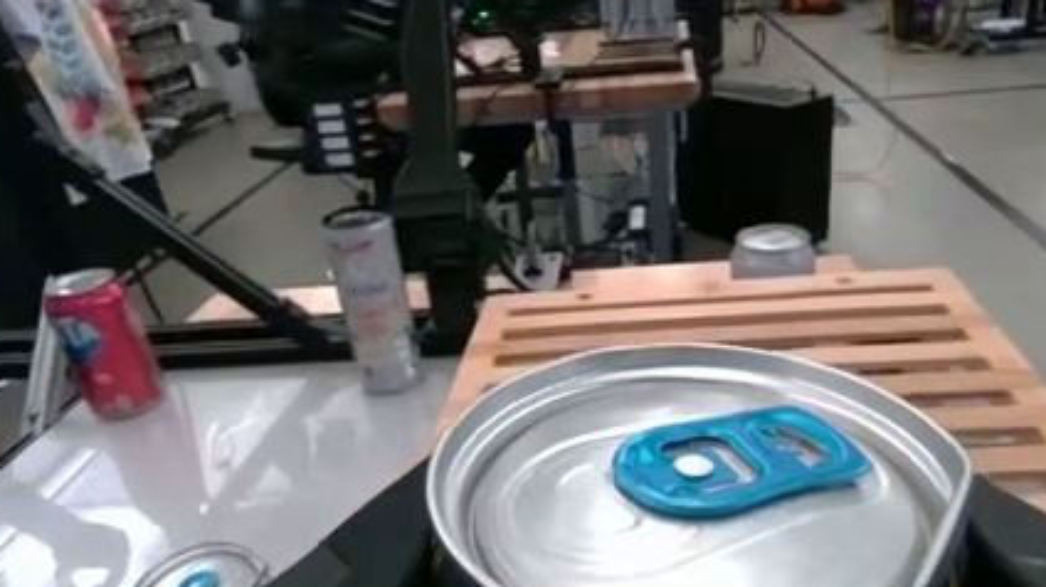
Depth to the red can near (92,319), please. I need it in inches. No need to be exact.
Around 24 inches.
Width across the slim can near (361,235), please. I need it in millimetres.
Around 50 millimetres.
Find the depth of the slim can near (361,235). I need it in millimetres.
Around 589 millimetres.
